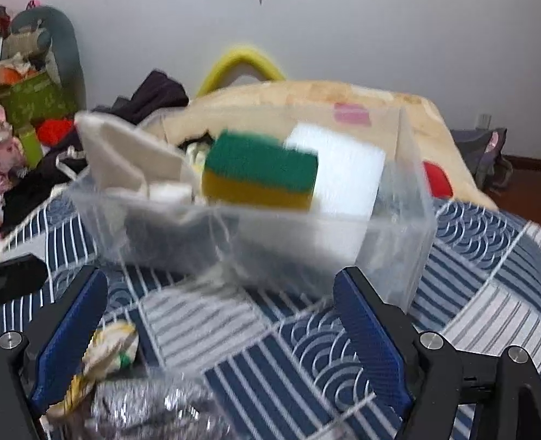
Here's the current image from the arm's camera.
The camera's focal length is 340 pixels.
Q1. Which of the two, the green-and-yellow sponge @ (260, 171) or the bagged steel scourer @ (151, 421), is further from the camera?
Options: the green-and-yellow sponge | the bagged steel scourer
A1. the green-and-yellow sponge

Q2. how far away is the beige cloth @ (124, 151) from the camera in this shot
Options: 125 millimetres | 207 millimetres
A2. 207 millimetres

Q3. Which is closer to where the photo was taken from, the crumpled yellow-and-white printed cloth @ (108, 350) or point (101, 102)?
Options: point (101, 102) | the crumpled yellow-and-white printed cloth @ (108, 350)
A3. the crumpled yellow-and-white printed cloth @ (108, 350)

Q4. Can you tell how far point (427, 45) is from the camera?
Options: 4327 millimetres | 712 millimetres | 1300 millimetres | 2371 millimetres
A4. 1300 millimetres

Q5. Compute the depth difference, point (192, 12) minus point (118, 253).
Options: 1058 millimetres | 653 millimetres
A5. 1058 millimetres

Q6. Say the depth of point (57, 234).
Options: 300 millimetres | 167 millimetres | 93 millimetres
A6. 300 millimetres

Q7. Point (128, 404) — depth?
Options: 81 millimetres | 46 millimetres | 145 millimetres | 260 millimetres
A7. 145 millimetres

